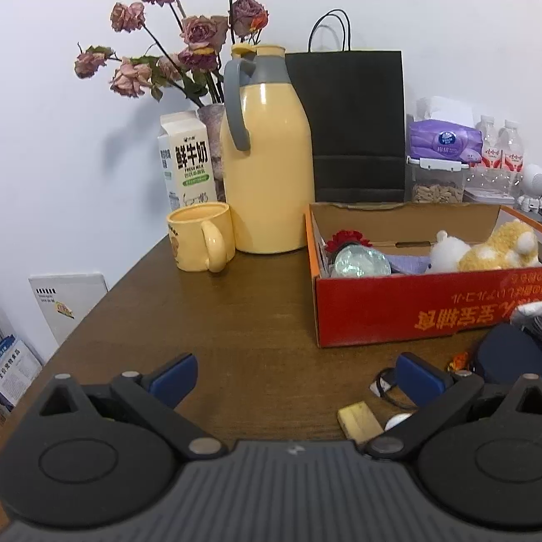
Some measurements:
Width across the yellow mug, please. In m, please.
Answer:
approximately 0.094 m
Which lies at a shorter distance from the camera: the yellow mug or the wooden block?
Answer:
the wooden block
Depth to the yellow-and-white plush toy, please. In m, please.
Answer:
approximately 0.252 m
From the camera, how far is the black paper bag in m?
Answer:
approximately 0.498 m
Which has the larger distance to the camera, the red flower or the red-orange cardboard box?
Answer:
the red flower
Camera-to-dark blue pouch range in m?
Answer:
approximately 0.188 m
